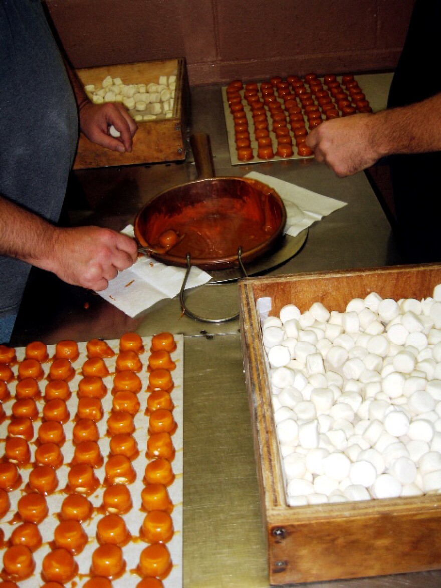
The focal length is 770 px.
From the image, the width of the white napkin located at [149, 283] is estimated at 0.15 m.
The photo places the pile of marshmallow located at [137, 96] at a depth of 1.46 m.
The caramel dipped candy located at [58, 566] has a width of 0.04 m.
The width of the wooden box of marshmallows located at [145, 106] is 0.25 m.
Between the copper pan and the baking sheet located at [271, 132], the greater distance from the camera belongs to the baking sheet.
